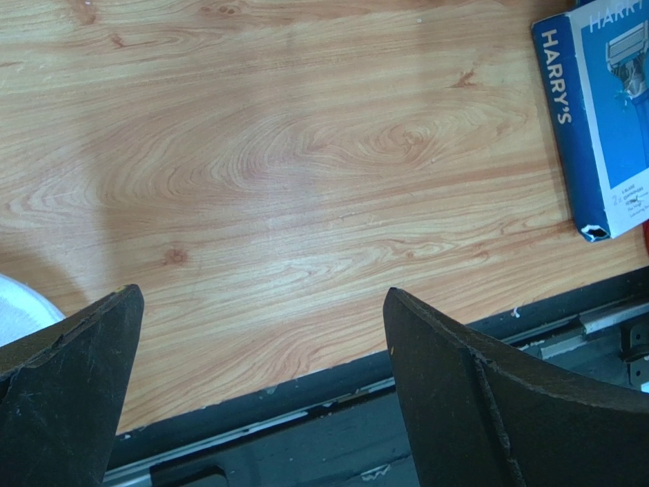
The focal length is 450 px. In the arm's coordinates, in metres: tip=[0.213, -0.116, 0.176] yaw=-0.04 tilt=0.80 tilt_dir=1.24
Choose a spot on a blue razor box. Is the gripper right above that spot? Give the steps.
Blue razor box: pixel (610, 45)
Where the gripper would land: (196, 242)
Offset right in the image ≈ 0.319 m
Offset up in the image ≈ 0.152 m
Image right, in the arm's axes = (cos(yaw), sin(yaw)) = (cos(-0.04), sin(-0.04)) = (0.999, -0.040)
Image up, in the arm's axes = (-sin(yaw), cos(yaw)) = (0.040, 0.999)
Move = offset right × image right + offset up × image up = 0.319 × (0.999, -0.040) + 0.152 × (0.040, 0.999) = (0.325, 0.139) m
Target = tip + move = (0.213, -0.116) + (0.325, 0.139) = (0.538, 0.023) m
Length of the move = √(0.325² + 0.139²) = 0.353 m
Lined up (within 0.02 m)? 0.353 ≥ 0.02, so no
